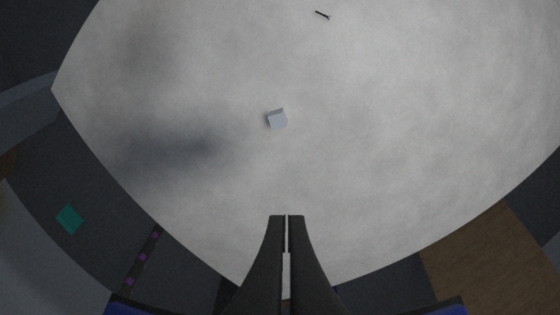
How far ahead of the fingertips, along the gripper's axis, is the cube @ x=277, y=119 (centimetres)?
It's 17.8 centimetres.
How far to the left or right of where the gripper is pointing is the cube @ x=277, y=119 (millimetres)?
Around 11 millimetres left.
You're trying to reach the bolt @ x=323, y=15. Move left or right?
Right, no doubt.
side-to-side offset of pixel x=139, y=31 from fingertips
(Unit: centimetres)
Roughly 19.4 centimetres left for pixel x=139, y=31.
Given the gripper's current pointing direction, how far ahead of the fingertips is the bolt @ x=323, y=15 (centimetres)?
Approximately 19.4 centimetres.
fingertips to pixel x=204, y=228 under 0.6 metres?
Yes.
